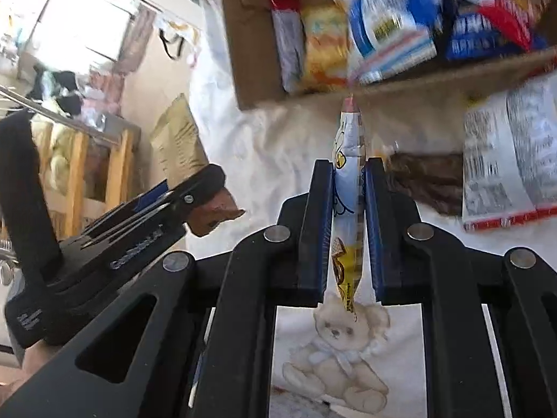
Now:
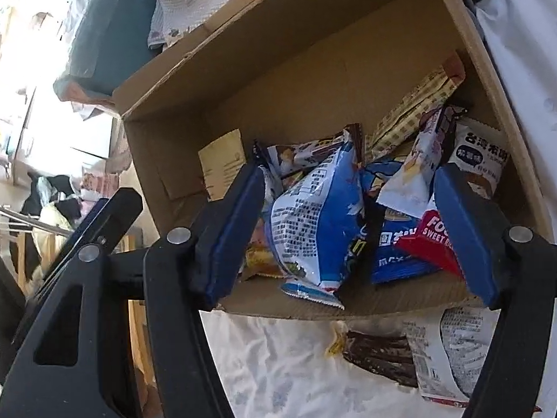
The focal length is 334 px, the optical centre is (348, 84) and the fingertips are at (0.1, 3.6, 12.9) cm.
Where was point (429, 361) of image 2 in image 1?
[488, 156]
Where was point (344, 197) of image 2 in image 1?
out of view
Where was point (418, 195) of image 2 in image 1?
out of view
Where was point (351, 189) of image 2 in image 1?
out of view
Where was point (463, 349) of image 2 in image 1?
[531, 117]
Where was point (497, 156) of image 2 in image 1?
out of view
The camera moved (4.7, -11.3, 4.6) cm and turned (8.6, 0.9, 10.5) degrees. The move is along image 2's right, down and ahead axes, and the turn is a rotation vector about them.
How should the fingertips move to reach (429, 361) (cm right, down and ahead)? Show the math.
In image 1: (488, 156)
Lens distortion: too large to triangulate
Estimated depth ~ 14.3 cm
Right of the camera ~ 4.8 cm
Down from the camera ~ 16.6 cm
From the fingertips = (right, down, depth) - fingertips = (4.8, 16.6, 14.3) - (0.1, 3.6, 12.9) = (4.7, 13.0, 1.4) cm
Would closing now pinch that exact spot? no
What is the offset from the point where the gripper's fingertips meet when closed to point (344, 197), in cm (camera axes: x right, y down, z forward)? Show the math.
In image 1: out of view, so can't triangulate
Estimated depth ~ 19.1 cm
Right of the camera ~ -0.2 cm
Down from the camera ~ 6.8 cm
From the fingertips = (right, down, depth) - fingertips = (-0.2, 6.8, 19.1) - (0.1, 3.6, 12.9) = (-0.3, 3.2, 6.2) cm
Would closing now pinch that exact spot? no
